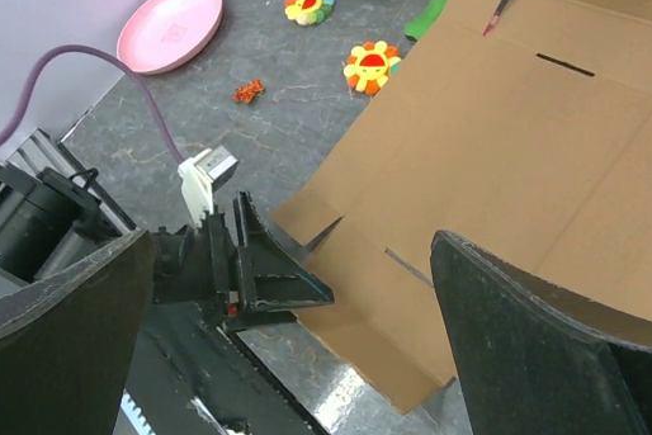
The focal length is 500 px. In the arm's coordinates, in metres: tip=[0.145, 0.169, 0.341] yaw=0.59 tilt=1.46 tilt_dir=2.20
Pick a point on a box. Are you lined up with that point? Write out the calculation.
Box: pixel (543, 138)
Spot straight below the gripper: (448, 402)
Error right in the picture ≈ 0.132 m
Error up in the picture ≈ 0.229 m
Picture right, in the arm's axes = (cos(yaw), sin(yaw)) = (cos(0.59), sin(0.59)) = (0.831, 0.556)
Picture up, in the arm's axes = (-sin(yaw), cos(yaw)) = (-0.556, 0.831)
Move = error right · picture right + error up · picture up = 0.132 · (0.831, 0.556) + 0.229 · (-0.556, 0.831) = (-0.018, 0.264) m
New position = tip + move = (0.145, 0.169) + (-0.018, 0.264) = (0.127, 0.433) m
Distance to move = √((-0.018)² + 0.264²) = 0.265 m
Lined up (within 0.02 m)? 0.265 ≥ 0.02, so no
